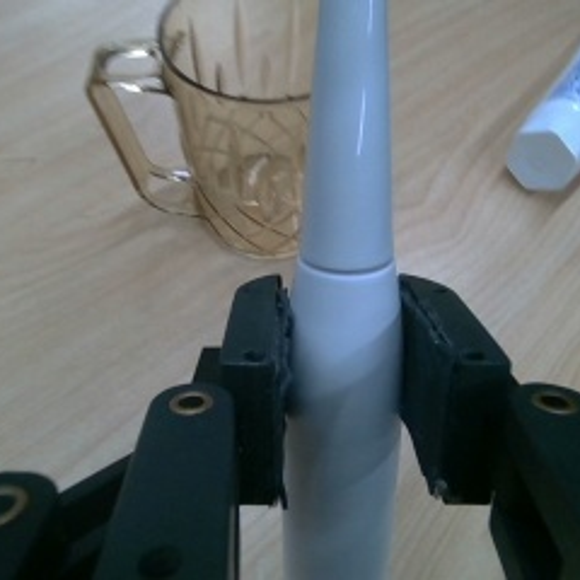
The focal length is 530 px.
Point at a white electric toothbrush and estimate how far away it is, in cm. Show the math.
Location: (346, 332)
Endpoints: (292, 288), (396, 291)
Size in the image = √((396 − 292)² + (291 − 288)²) = 104 px
True size ≈ 1.8 cm
Depth = focal length × true size / size in the image = 530 × 1.8 / 104 = 9.2 cm
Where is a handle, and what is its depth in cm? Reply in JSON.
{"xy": [143, 170], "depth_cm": 24.4}
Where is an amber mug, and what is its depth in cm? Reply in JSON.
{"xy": [230, 54], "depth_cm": 23.1}
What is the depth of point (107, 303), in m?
0.243
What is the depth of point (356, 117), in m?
0.083
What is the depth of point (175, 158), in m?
0.286
